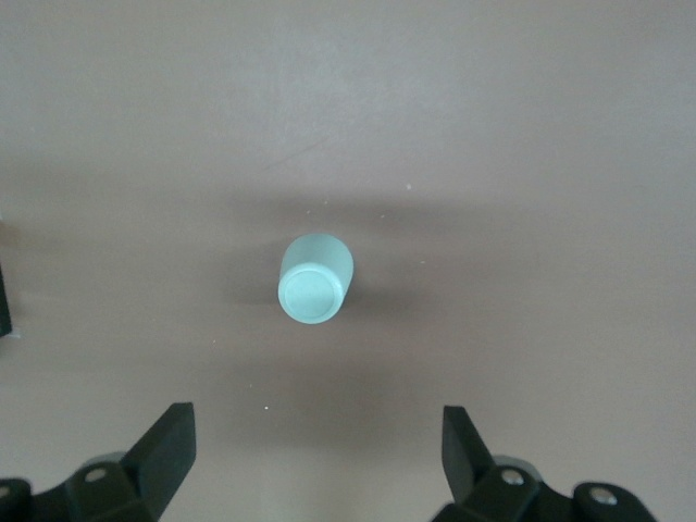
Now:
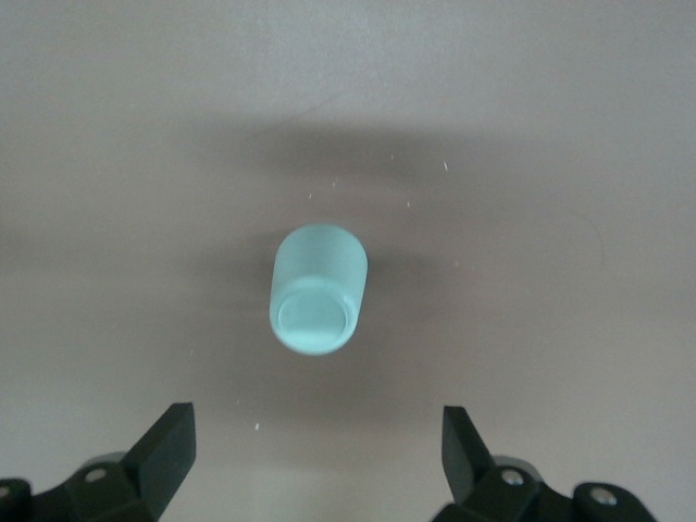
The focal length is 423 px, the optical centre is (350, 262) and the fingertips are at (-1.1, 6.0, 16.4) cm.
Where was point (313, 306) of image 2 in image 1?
[310, 284]
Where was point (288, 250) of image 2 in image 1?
[293, 248]
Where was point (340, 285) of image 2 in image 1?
[332, 271]
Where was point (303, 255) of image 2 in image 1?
[304, 250]
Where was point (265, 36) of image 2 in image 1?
[276, 98]
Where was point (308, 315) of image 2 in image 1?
[306, 292]
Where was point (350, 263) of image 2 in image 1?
[340, 259]
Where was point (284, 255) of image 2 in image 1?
[289, 254]
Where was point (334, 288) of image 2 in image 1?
[326, 272]
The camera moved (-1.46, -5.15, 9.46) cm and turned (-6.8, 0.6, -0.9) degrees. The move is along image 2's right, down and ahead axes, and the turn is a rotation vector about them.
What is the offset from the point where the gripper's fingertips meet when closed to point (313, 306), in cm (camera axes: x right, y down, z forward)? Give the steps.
Same point in image 1: (310, 284)
Lens distortion: small
With the camera's turn undone = (310, 284) rotated by (6.8, -0.6, 0.9) degrees = (306, 233)
Disparity in y = 233 - 306 = -73 px
Pixels from centre = 233 - 262 = -29 px
Depth = (focal length * move down - pixels from centre * move ahead) / disparity = (423 * (-5.15) - (-29) * 9.46) / (-73) = (-2178.45 - (-274.34)) / (-73) = -1904.11 / (-73) = 26.1 cm
Right of the camera = (x - centre x) * depth / focal length = (313 - 350) * 26.1 / 423 = -2.3 cm
Down from the camera = (y - centre y) * depth / focal length = (306 - 262) * 26.1 / 423 = 2.7 cm
From the fingertips = (right, down, depth) - fingertips = (-2.3, 2.7, 26.1) - (-1.1, 6.0, 16.4) = (-1.2, -3.3, 9.7) cm
Between the fingers? no
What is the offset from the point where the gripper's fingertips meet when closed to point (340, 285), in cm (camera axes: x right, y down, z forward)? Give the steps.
Same point in image 1: (332, 271)
Lens distortion: small
With the camera's turn undone = (332, 271) rotated by (6.8, -0.6, 0.9) degrees = (328, 220)
Disparity in y = 220 - 285 = -65 px
Pixels from centre = 220 - 262 = -42 px
Depth = (focal length * move down - pixels from centre * move ahead) / disparity = (423 * (-5.15) - (-42) * 9.46) / (-65) = (-2178.45 - (-397.32)) / (-65) = -1781.13 / (-65) = 27.4 cm
Right of the camera = (x - centre x) * depth / focal length = (340 - 350) * 27.4 / 423 = -0.6 cm
Down from the camera = (y - centre y) * depth / focal length = (285 - 262) * 27.4 / 423 = 1.5 cm
From the fingertips = (right, down, depth) - fingertips = (-0.6, 1.5, 27.4) - (-1.1, 6.0, 16.4) = (0.5, -4.5, 11.0) cm
Between the fingers? no
